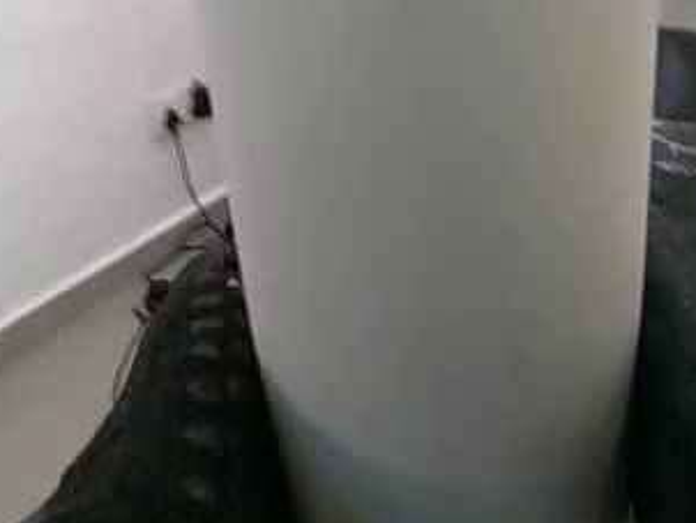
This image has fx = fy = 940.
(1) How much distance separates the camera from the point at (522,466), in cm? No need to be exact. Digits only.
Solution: 7
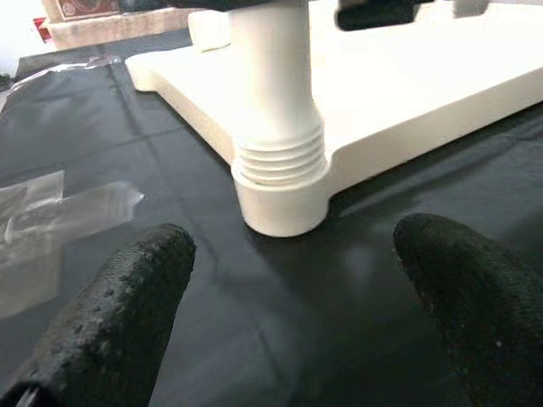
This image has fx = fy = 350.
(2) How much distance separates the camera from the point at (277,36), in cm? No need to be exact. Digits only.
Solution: 14
